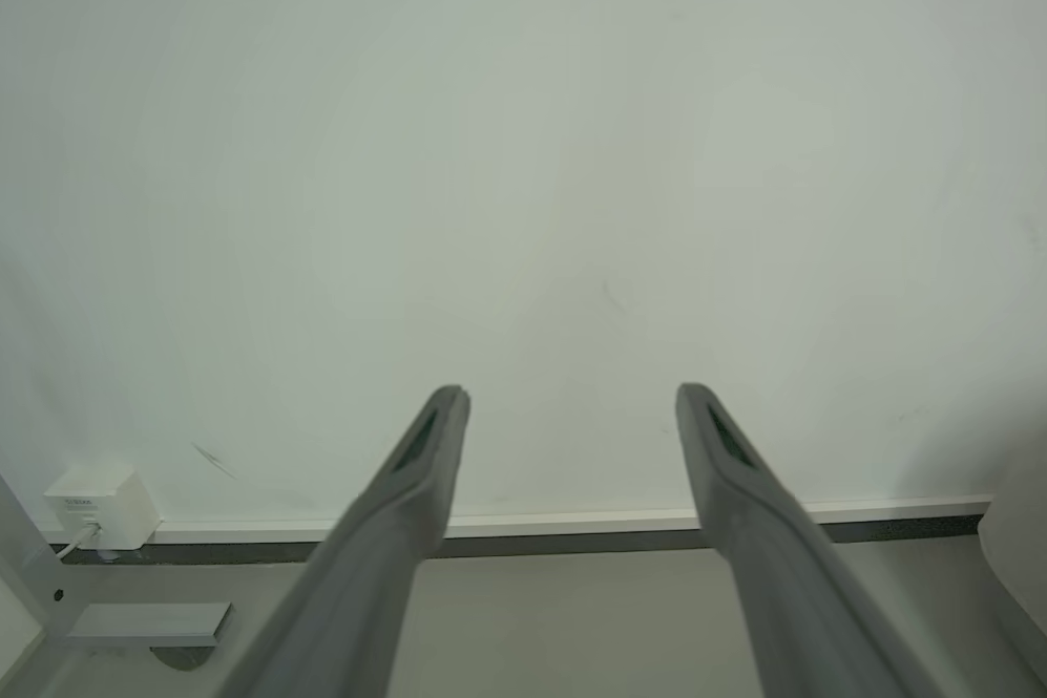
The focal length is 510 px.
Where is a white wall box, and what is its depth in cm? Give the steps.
Position in the image: (98, 506)
Edges: (78, 465), (127, 549)
Size in pixels = sqrt((127 - 78)^2 + (549 - 465)^2) = 97 px
Actual size ≈ 11.4 cm
Depth = focal length * actual size / size in pixels = 510 * 11.4 / 97 = 59.9 cm
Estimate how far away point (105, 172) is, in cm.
44.1
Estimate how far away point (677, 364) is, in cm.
55.5
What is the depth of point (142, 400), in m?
0.55
